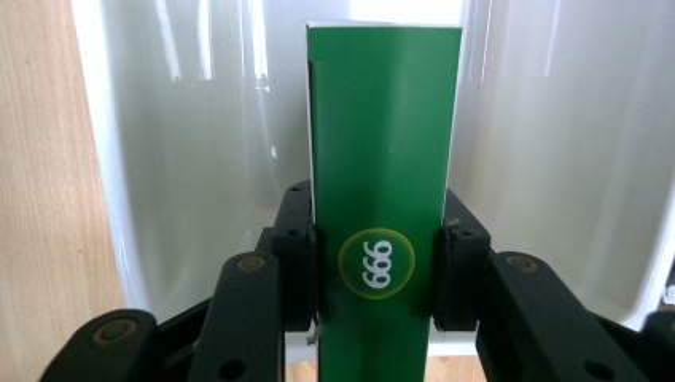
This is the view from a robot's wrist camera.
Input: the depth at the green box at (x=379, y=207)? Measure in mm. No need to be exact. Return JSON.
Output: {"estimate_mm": 79}
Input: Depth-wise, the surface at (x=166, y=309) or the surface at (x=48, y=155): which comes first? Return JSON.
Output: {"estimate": "surface at (x=166, y=309)"}
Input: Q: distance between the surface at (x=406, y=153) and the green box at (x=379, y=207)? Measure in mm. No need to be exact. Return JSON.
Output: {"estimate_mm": 14}
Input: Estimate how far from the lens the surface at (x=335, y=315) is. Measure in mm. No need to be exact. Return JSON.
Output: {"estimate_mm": 87}
